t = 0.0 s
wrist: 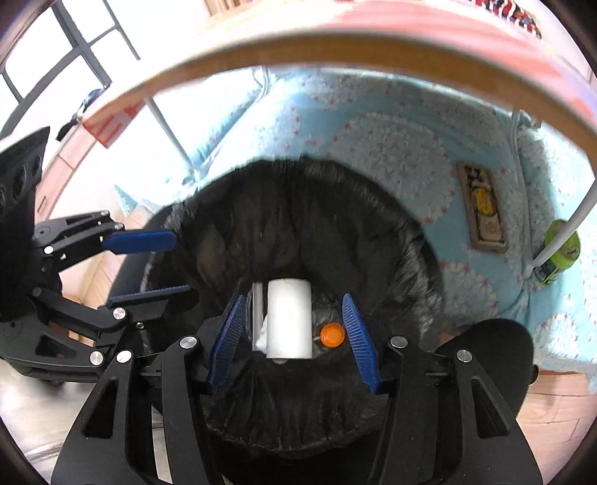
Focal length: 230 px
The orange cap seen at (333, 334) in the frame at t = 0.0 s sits 10.5 inches from the camera.
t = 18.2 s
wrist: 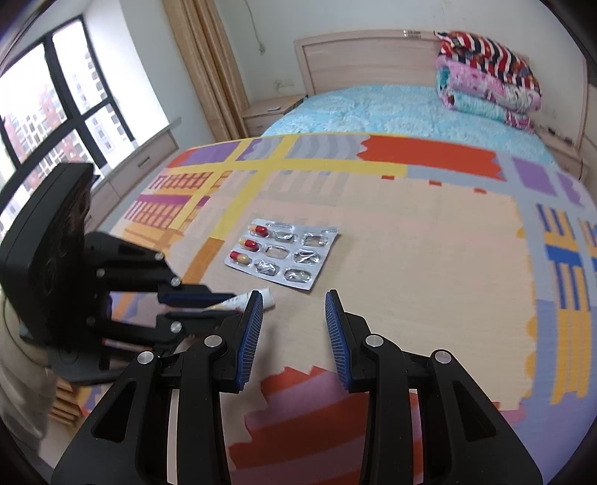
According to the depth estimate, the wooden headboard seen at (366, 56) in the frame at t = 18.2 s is 46.9 inches from the camera.
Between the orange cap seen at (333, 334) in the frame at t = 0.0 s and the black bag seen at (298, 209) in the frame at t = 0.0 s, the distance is 6.4 inches.
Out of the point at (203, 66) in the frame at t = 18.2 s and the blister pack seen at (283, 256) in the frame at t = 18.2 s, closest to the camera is the blister pack seen at (283, 256) in the frame at t = 18.2 s.
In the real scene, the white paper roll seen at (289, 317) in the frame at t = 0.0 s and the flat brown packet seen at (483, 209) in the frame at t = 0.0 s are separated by 13.2 inches, point to point.
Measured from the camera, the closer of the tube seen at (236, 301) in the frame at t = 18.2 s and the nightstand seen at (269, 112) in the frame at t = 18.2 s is the tube.
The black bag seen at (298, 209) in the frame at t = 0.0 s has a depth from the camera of 8.1 inches.
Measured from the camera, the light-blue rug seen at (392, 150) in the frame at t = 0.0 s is 13.5 inches away.
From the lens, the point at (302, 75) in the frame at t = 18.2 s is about 59.7 inches away.
